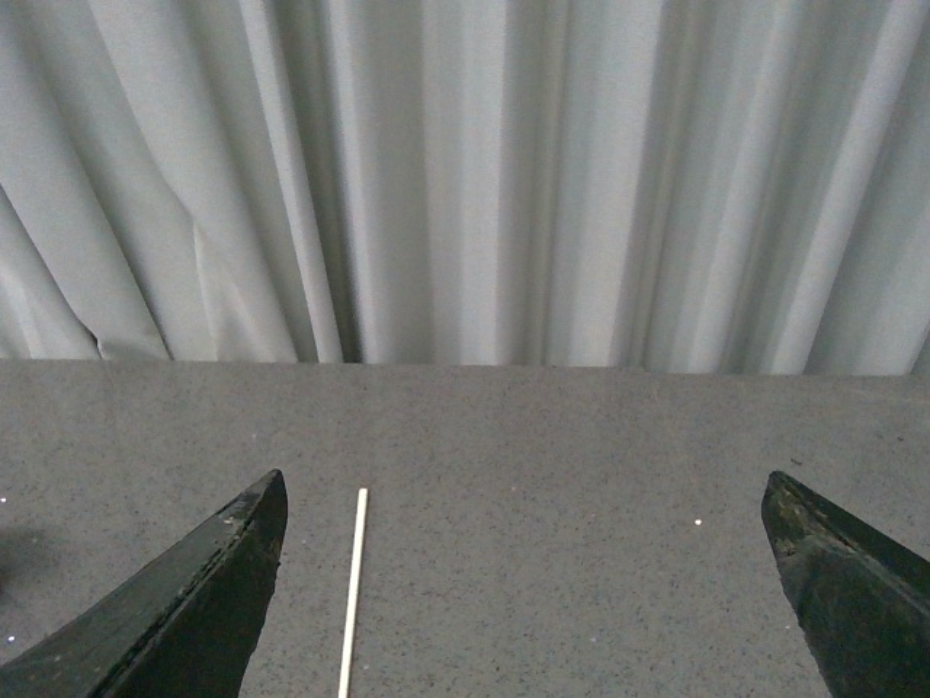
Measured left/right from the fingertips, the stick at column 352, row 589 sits 91 mm left.
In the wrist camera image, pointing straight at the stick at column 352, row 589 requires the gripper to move down.
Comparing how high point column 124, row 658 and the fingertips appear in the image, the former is lower.
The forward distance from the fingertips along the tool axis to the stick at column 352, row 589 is 200 mm.
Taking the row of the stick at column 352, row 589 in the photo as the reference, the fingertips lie above it.
